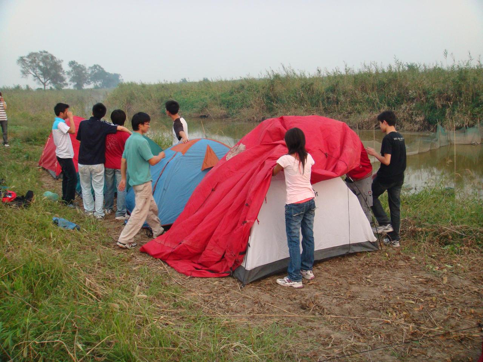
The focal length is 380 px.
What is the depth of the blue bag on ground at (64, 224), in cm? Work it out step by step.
Endpoints: (52, 219), (79, 229)
True size ≈ 36.8 cm
Size in the image = √((79 - 52)² + (229 - 219)²) = 29 px
Distance from the camera = focal length · true size / size in the image = 380 · 36.8 / 29 = 482.2 cm
